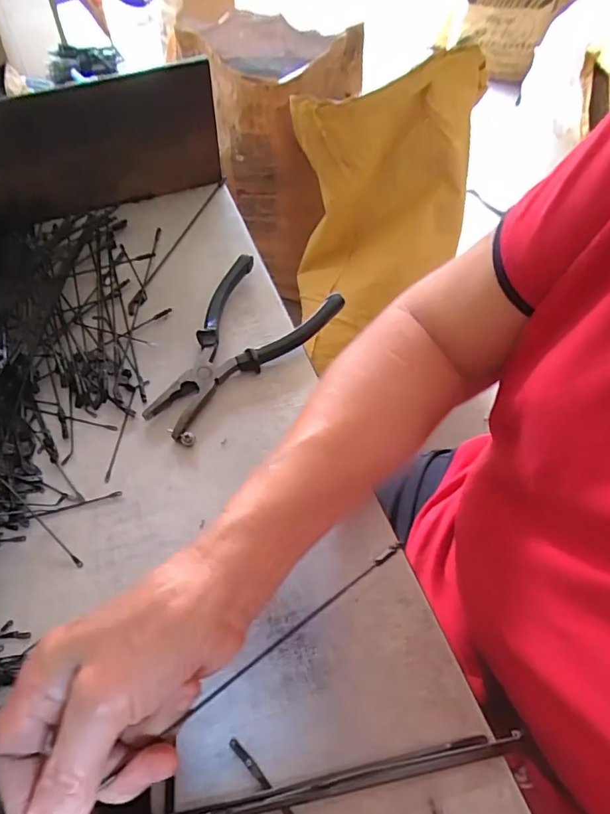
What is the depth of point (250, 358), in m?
0.374
